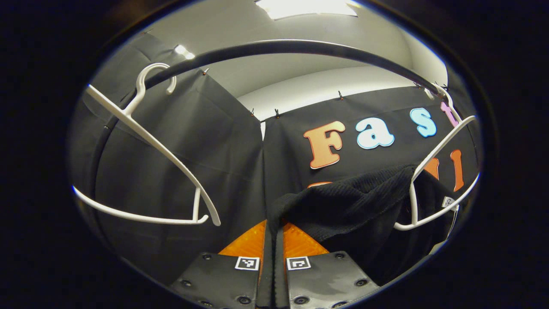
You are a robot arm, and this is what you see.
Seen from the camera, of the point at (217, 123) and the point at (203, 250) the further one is the point at (217, 123).
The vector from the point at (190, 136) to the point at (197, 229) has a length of 45.7cm.
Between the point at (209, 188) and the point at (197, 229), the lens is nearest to the point at (197, 229).
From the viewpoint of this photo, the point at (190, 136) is 53.4cm away.
